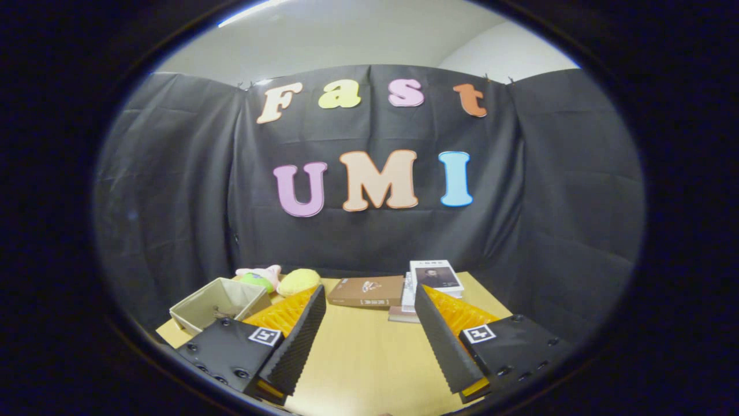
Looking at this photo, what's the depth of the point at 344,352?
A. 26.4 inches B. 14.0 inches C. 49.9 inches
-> B. 14.0 inches
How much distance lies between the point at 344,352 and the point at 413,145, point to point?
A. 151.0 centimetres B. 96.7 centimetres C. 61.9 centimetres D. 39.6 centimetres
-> B. 96.7 centimetres
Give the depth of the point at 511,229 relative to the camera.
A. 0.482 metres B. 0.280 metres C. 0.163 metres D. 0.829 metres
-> D. 0.829 metres
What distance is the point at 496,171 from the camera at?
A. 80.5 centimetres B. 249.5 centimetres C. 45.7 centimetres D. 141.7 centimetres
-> A. 80.5 centimetres
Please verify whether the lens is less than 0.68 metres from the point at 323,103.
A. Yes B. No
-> B. No
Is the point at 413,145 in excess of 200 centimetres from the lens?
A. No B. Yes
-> A. No
